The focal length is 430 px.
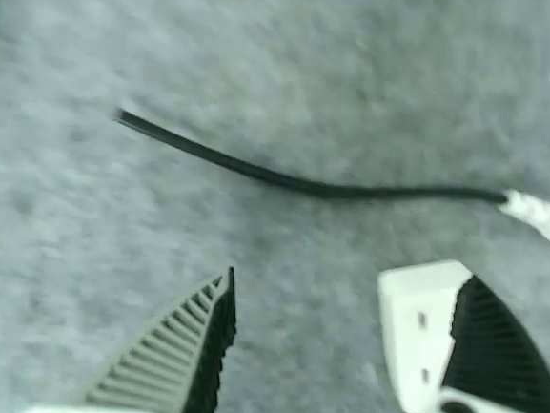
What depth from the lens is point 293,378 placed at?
166 mm

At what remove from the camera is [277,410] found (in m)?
0.173

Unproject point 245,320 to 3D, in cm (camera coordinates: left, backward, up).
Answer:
(1.1, -15.5, -4.0)

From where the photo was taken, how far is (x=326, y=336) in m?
0.158

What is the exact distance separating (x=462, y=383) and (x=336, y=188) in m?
0.069

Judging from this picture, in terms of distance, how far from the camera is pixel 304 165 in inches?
5.18

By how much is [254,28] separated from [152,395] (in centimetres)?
9.3

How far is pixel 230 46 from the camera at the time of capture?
12.0 cm

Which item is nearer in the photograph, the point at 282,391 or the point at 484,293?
the point at 484,293

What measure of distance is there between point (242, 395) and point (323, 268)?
0.212 ft

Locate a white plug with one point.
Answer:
(547, 224)

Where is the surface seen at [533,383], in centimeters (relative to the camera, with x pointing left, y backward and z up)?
(-4.4, -7.5, -3.0)

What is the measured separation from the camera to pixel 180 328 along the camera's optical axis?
98 millimetres

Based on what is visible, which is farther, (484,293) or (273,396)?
(273,396)

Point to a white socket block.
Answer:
(416,332)

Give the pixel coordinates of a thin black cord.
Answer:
[290,179]

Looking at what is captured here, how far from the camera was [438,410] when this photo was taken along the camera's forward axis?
70 millimetres

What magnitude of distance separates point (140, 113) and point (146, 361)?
72 mm

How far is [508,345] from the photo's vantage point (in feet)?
0.278

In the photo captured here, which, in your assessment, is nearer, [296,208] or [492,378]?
[492,378]
